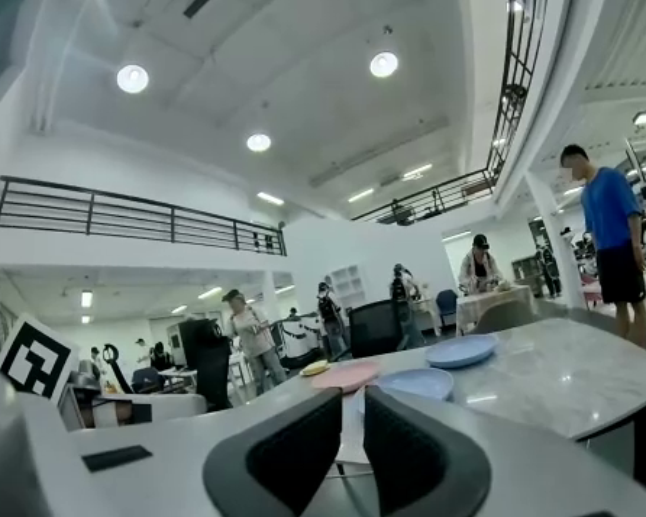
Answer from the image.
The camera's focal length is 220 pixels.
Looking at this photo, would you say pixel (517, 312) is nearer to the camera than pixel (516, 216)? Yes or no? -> yes
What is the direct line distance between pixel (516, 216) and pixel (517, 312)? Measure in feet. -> 19.9 ft
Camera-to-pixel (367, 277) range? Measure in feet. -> 15.3 ft
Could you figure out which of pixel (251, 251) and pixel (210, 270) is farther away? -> pixel (251, 251)
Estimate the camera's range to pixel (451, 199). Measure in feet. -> 18.3 ft
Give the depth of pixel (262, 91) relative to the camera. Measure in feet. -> 13.9 ft
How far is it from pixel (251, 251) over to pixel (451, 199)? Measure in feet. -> 18.2 ft
